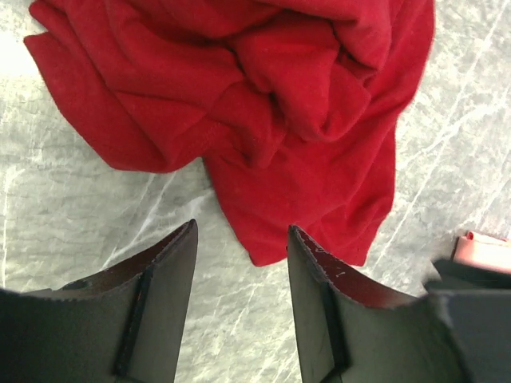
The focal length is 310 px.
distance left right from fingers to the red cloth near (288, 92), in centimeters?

2.3 centimeters right

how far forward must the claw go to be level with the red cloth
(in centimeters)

6.7 centimeters

